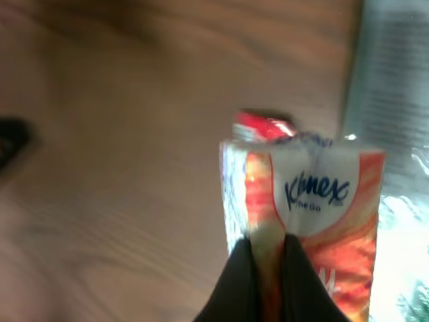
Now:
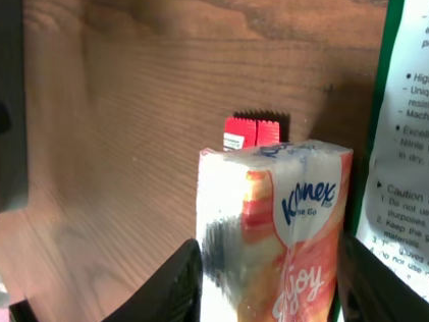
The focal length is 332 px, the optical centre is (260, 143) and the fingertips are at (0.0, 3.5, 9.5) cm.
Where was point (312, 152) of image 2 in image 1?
[324, 144]
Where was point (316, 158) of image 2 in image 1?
[324, 150]
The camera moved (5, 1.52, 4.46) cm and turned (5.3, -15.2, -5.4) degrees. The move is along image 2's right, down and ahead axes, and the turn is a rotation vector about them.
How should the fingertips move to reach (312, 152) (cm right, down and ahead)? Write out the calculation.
Same point in image 1: (324, 144)
Lens distortion: small
With the camera's turn undone = (324, 144) rotated by (-5.3, 15.2, 5.4) degrees = (421, 188)
Disparity in x = 421 − 312 = 109 px
Pixels from centre = 421 − 260 = 161 px
Depth = (focal length × move right − pixels from centre × move ahead) ÷ disparity = (332 × 5 − 161 × 4.46) ÷ 109 = (1660 − 718.06) ÷ 109 = 941.94 ÷ 109 = 8.6 cm
Right of the camera = (x − centre x) × depth ÷ focal length = (312 − 260) × 8.6 ÷ 332 = 1.3 cm
Down from the camera = (y − centre y) × depth ÷ focal length = (152 − 143) × 8.6 ÷ 332 = 0.2 cm
Offset = (right, down, depth) − fingertips = (1.3, 0.2, 8.6) − (0.0, 3.5, 9.5) = (1.3, -3.3, -0.9) cm
Would closing now pinch that exact spot? no
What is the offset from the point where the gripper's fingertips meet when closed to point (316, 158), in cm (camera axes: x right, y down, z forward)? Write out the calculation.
Same point in image 1: (324, 150)
Lens distortion: small
With the camera's turn undone = (324, 150) rotated by (-5.3, 15.2, 5.4) degrees = (421, 194)
Disparity in x = 421 − 316 = 105 px
Pixels from centre = 421 − 260 = 161 px
Depth = (focal length × move right − pixels from centre × move ahead) ÷ disparity = (332 × 5 − 161 × 4.46) ÷ 105 = (1660 − 718.06) ÷ 105 = 941.94 ÷ 105 = 9.0 cm
Right of the camera = (x − centre x) × depth ÷ focal length = (316 − 260) × 9.0 ÷ 332 = 1.5 cm
Down from the camera = (y − centre y) × depth ÷ focal length = (158 − 143) × 9.0 ÷ 332 = 0.4 cm
Offset = (right, down, depth) − fingertips = (1.5, 0.4, 9.0) − (0.0, 3.5, 9.5) = (1.5, -3.1, -0.5) cm
Would closing now pinch that exact spot? no
